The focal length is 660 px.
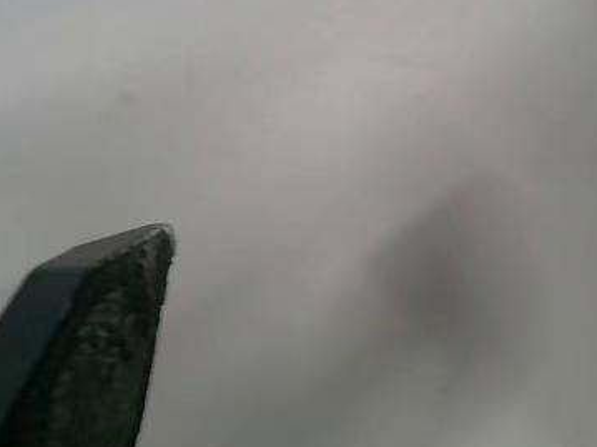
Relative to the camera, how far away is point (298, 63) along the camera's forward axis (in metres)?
0.175

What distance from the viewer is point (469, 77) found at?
0.571 ft

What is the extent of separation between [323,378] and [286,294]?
19 mm

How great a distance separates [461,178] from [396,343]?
0.045 meters

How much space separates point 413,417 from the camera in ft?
0.436

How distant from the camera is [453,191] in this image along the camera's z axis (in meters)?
0.156

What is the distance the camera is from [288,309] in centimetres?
14.0

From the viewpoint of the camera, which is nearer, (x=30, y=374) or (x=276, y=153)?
(x=30, y=374)

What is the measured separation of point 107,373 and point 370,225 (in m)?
0.087

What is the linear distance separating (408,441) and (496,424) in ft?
0.061

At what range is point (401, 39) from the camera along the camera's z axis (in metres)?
0.180

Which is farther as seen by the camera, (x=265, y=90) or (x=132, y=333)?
(x=265, y=90)

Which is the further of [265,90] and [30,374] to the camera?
[265,90]

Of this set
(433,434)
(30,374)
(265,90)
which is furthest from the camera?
(265,90)

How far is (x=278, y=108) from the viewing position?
16.7 cm

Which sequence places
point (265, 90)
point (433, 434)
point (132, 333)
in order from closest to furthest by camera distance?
1. point (132, 333)
2. point (433, 434)
3. point (265, 90)

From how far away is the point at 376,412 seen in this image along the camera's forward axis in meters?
0.133

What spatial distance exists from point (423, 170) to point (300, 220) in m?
0.033

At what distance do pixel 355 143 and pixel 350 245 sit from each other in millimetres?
28

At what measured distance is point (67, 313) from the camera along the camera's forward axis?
0.067 meters

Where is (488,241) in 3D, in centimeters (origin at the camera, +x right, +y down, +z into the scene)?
(4.4, 0.4, 14.9)

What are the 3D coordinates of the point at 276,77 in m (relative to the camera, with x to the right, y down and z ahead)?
(-0.005, -0.039, 0.173)

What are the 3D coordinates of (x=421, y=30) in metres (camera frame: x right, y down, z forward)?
(0.035, -0.055, 0.182)
